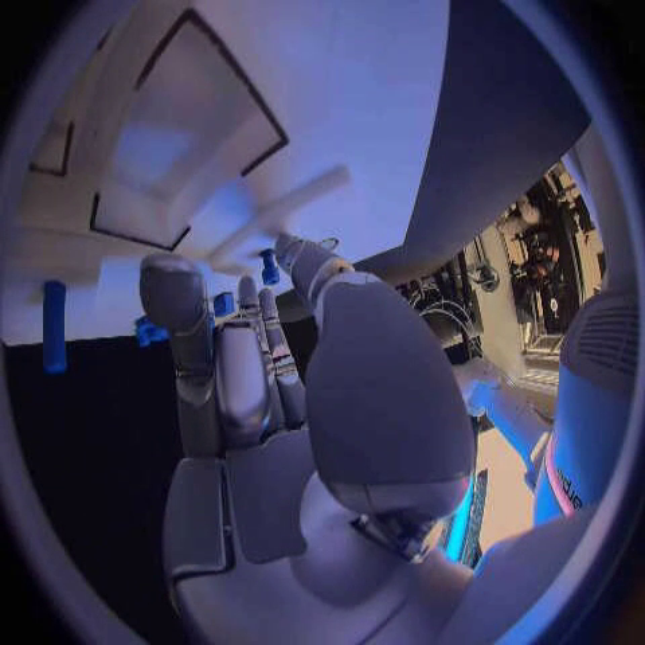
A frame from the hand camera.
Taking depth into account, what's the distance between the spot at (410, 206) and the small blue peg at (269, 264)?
Around 128 mm
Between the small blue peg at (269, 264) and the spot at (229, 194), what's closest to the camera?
The spot at (229, 194)
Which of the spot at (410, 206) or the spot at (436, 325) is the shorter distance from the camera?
The spot at (410, 206)
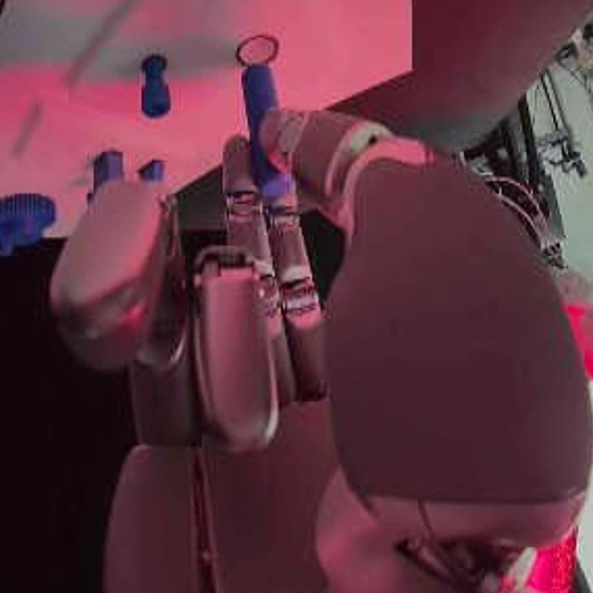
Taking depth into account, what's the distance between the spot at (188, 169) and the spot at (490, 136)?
Around 577 mm
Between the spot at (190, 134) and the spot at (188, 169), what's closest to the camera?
The spot at (190, 134)
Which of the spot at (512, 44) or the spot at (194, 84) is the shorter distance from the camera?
The spot at (194, 84)
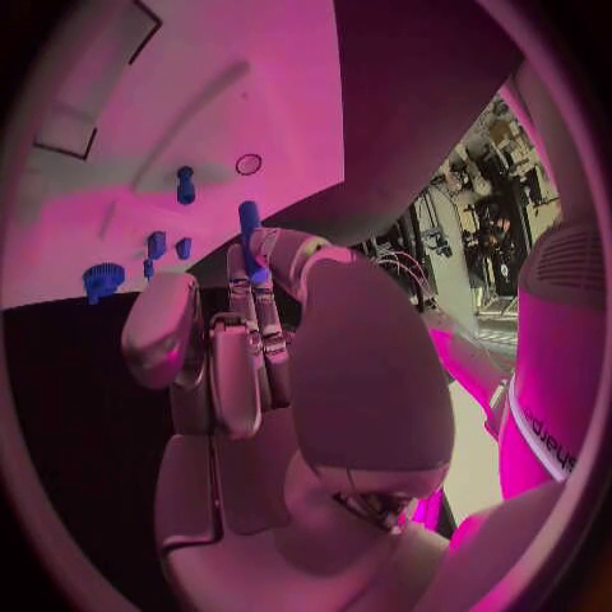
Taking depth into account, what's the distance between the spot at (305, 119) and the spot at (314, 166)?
Around 60 mm
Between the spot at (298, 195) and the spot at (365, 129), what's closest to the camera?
The spot at (365, 129)
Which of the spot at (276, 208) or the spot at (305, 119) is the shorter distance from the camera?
The spot at (305, 119)
